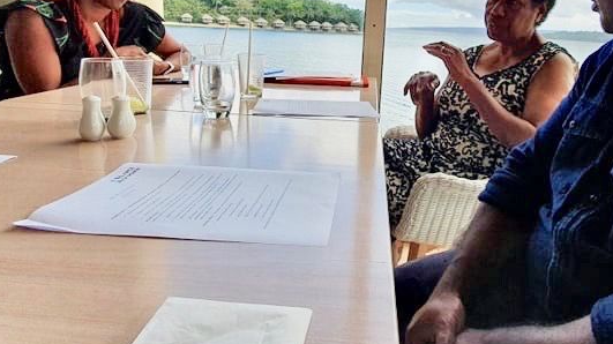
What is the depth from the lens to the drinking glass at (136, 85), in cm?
130.0
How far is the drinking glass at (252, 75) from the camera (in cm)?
149.0
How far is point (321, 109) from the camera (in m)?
1.461
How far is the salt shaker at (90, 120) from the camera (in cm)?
101.5
